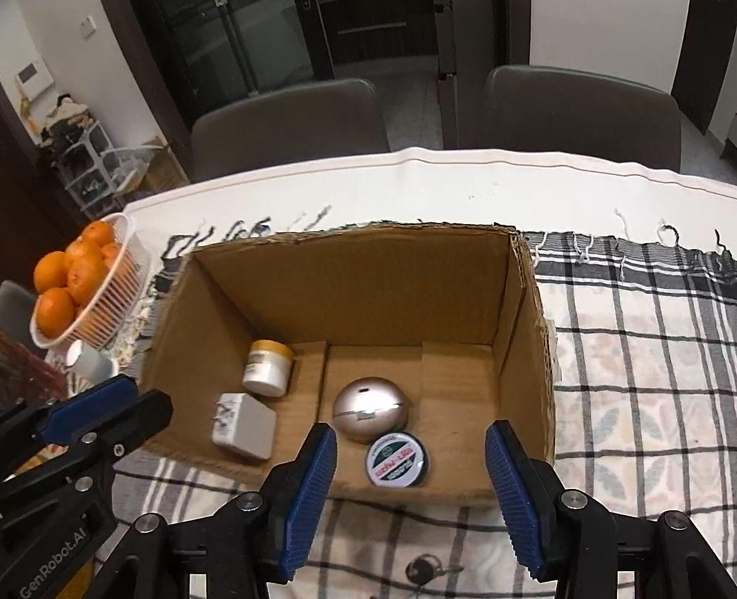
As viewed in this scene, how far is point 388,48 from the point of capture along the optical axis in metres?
2.640

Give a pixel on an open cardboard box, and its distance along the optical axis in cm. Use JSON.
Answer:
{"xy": [516, 308], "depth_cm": 20.8}

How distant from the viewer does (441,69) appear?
1.336m

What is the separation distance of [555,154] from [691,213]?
233mm

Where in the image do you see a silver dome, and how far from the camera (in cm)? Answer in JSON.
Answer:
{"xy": [369, 407], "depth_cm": 27.9}

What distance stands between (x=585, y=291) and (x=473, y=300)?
6.51 inches

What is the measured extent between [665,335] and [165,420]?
0.423 m

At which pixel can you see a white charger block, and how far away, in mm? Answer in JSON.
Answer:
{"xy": [243, 425], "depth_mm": 267}

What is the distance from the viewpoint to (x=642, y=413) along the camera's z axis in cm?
24.8

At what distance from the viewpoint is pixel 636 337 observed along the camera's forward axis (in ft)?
0.954

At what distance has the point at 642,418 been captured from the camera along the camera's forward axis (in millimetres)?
246

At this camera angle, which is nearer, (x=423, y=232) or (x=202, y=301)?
(x=423, y=232)

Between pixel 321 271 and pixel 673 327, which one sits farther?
pixel 673 327

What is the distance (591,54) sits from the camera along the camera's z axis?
88.9 centimetres

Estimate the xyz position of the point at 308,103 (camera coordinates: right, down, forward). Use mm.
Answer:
(-105, -322, 534)

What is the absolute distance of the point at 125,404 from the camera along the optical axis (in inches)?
4.92

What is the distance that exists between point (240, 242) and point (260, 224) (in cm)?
27.2

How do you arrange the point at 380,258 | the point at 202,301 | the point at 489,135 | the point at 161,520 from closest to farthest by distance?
the point at 161,520 < the point at 380,258 < the point at 202,301 < the point at 489,135

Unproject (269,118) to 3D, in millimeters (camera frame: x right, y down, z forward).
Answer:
(-177, -313, 559)

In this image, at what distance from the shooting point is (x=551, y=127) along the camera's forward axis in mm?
497

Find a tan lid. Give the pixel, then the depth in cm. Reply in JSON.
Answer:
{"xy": [270, 349], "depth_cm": 31.0}
